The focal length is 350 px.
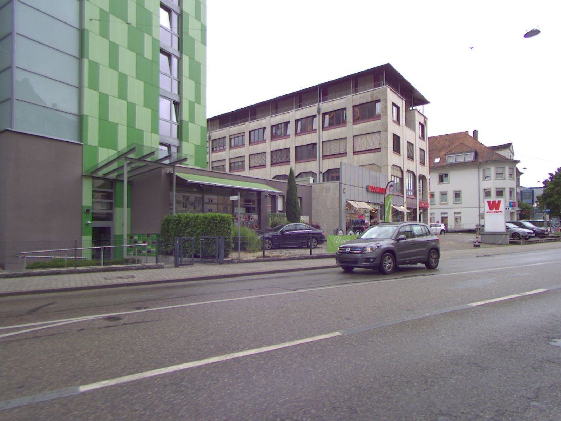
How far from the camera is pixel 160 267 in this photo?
37.5ft

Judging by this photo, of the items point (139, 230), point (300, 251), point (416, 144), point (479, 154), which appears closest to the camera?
point (300, 251)

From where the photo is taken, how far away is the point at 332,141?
37268 mm

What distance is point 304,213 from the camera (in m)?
27.0

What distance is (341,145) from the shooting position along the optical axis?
36.4 m

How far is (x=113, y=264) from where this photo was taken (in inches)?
446

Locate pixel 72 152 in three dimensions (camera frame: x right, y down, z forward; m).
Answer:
(-9.40, -2.52, 15.44)

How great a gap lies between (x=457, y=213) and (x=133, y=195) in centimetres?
5617

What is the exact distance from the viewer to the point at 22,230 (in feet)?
45.1

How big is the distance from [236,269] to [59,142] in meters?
10.3

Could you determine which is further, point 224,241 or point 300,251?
point 300,251

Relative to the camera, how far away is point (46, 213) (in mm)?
14516

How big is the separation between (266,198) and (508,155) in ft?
189

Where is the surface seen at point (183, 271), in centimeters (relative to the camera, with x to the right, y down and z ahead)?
(-301, 182, 1065)

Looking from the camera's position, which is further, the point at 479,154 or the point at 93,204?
the point at 479,154

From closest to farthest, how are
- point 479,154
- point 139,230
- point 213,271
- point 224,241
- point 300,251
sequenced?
point 213,271, point 224,241, point 300,251, point 139,230, point 479,154

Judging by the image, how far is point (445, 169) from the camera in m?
60.7

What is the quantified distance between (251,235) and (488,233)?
20939mm

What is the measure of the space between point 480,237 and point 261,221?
18.5 meters

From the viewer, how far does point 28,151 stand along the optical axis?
45.9ft

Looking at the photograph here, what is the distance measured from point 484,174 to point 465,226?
28.3 feet

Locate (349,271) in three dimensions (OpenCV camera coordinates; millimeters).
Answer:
(2138, 1832, 10826)

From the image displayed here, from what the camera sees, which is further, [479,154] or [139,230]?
[479,154]
